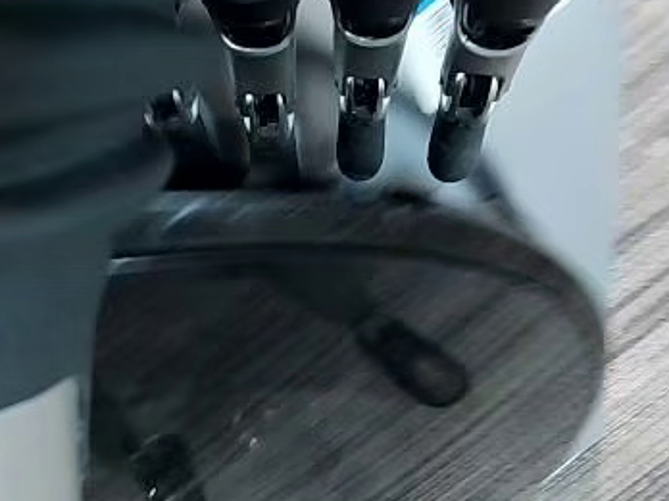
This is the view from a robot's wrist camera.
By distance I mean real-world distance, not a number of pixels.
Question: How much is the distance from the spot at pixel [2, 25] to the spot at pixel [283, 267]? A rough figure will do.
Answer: Just about 5 inches.

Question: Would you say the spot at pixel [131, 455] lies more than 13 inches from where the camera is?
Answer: no

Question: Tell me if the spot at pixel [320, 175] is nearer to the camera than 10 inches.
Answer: yes

